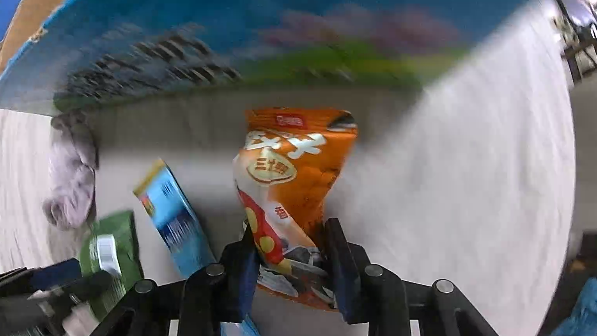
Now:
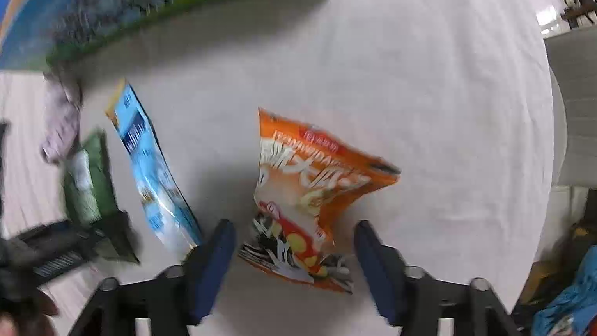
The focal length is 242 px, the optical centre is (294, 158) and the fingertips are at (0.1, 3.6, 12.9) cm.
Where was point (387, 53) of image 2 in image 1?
[467, 173]
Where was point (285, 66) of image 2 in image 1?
[373, 186]
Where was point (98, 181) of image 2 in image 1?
[128, 271]
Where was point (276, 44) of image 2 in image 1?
[364, 156]
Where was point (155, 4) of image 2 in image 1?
[216, 78]
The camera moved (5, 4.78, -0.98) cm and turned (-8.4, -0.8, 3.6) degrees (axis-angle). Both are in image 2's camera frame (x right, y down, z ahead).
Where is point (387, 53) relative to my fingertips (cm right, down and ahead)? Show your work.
Same point in image 1: (467, 173)
Lens distortion: too large to triangulate
Depth by eye ≈ 12.7 cm
Right of the camera ≈ 5.5 cm
Down from the camera ≈ -6.3 cm
Offset = (right, down, depth) - fingertips = (5.5, -6.3, 12.7) - (0.1, 3.6, 12.9) = (5.4, -9.9, -0.2) cm
Between the fingers? no
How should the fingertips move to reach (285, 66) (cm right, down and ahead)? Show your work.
Same point in image 1: (373, 186)
Lens distortion: small
Corrected for the turn = (373, 186) rotated by (8.4, 0.8, -3.6) degrees = (377, 145)
Disparity in x = 377 - 285 = 92 px
Pixels from centre = 377 - 294 = 83 px
Depth = (focal length · move right - pixels from centre · move ahead) / disparity = (242 · 5 - 83 · (-0.98)) / 92 = (1210 - (-81.34)) / 92 = 1291.34 / 92 = 14.0 cm
Right of the camera ≈ -0.5 cm
Down from the camera ≈ -5.6 cm
Offset = (right, down, depth) - fingertips = (-0.5, -5.6, 14.0) - (0.1, 3.6, 12.9) = (-0.6, -9.2, 1.1) cm
Between the fingers? no
